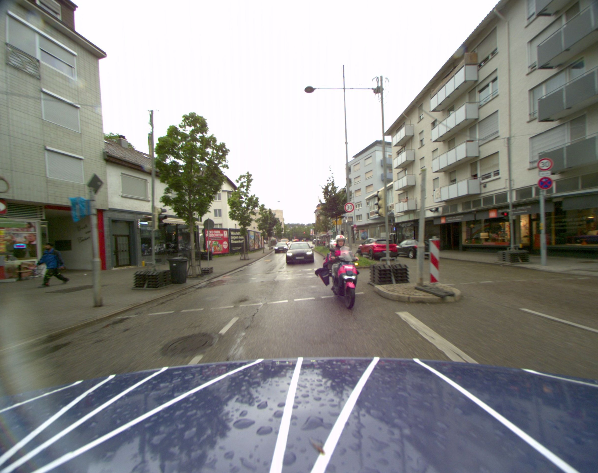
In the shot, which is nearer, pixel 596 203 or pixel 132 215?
pixel 596 203

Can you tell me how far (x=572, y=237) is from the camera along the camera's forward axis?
14.5m

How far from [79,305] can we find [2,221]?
7297 mm

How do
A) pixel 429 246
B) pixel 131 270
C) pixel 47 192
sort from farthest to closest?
pixel 131 270
pixel 47 192
pixel 429 246

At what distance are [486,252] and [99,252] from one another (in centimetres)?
2641

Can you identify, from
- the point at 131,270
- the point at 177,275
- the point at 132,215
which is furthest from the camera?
the point at 132,215

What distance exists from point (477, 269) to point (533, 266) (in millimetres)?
2779

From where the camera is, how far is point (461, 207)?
1913cm

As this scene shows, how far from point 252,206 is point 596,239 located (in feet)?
74.0

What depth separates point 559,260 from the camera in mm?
11884

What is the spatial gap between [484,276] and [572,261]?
22.3 ft

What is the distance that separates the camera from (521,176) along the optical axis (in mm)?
13966

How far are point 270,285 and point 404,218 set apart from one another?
25102 millimetres

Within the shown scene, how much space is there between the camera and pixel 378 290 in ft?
21.9

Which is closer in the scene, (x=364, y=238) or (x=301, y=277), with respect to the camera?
(x=301, y=277)

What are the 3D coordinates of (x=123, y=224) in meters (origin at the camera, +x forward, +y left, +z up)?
(15.03, 11.58, 0.76)

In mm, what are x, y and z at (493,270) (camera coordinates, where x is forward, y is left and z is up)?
(10748, -9412, -1650)

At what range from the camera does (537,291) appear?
21.0 ft

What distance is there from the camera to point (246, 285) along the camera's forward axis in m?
9.29

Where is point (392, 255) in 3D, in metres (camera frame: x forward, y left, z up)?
(14.12, -5.88, -1.21)

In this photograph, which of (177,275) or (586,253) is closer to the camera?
(177,275)

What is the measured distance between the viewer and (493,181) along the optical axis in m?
16.0

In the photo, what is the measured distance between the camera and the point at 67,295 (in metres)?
7.90
